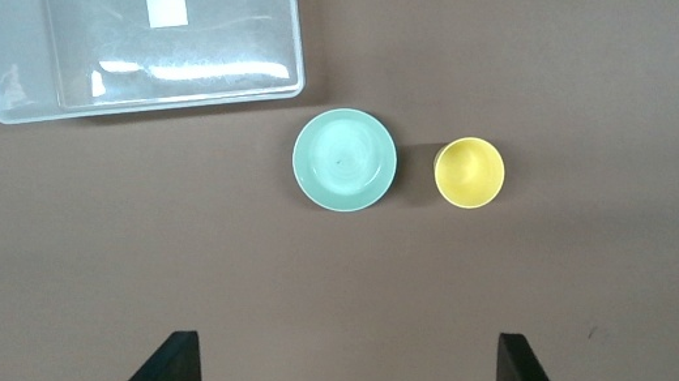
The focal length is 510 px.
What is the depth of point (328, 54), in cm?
61.2
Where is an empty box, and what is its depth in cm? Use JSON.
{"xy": [4, 25], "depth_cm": 53.6}
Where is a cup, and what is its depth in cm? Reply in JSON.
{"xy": [469, 174], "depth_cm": 61.4}
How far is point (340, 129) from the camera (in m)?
0.622
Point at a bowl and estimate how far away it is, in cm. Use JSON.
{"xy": [345, 159], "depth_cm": 62.8}
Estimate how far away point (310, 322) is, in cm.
65.3
